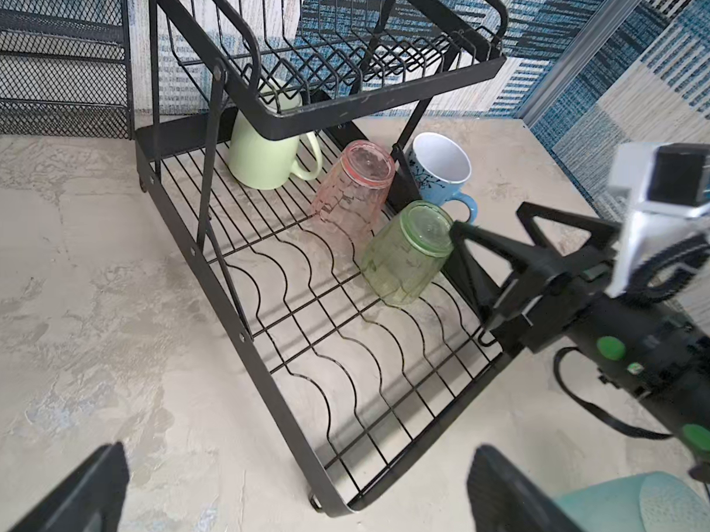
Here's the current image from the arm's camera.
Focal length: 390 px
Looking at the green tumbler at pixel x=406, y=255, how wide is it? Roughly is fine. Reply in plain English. Looks like 7 cm.
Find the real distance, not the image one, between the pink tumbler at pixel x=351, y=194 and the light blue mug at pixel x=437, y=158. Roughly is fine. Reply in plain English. Roughly 16 cm in a straight line.
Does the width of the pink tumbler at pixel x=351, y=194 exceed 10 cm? nope
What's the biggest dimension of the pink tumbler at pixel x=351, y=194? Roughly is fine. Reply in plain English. Maybe 10 cm.
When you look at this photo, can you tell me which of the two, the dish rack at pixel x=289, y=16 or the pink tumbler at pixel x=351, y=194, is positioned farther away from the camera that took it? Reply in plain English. Farther: the dish rack
